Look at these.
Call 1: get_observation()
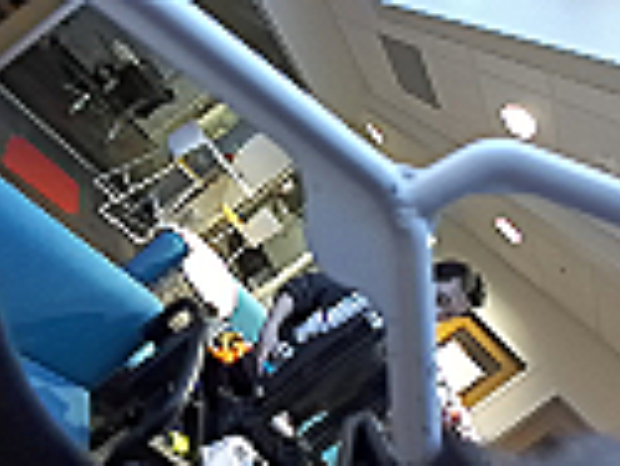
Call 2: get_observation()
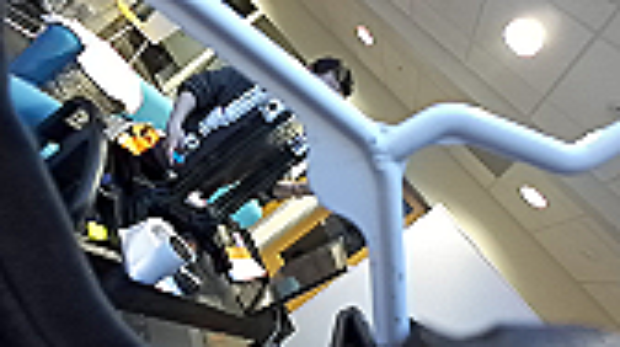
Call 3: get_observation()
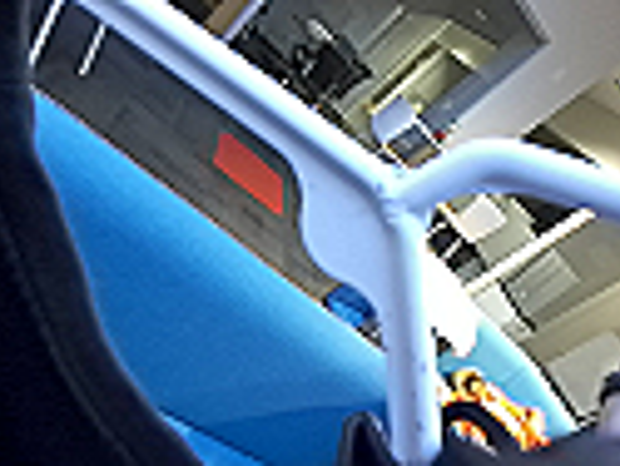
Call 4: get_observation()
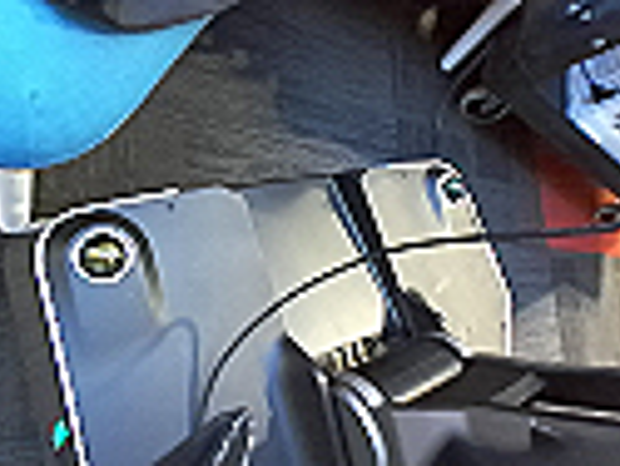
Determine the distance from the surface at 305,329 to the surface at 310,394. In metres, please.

0.10 m.

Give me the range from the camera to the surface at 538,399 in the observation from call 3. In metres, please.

2.02 m.

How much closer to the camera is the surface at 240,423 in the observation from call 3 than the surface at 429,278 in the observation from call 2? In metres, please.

1.11 m.

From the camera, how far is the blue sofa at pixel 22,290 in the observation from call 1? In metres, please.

1.16 m.

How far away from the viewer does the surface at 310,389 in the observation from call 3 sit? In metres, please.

0.85 m.

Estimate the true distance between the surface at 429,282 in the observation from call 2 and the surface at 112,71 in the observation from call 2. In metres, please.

2.15 m.

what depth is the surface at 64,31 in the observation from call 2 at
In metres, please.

1.54 m.

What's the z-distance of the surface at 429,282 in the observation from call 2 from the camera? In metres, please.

1.98 m.

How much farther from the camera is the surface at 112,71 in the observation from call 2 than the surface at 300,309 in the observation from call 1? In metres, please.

0.31 m.

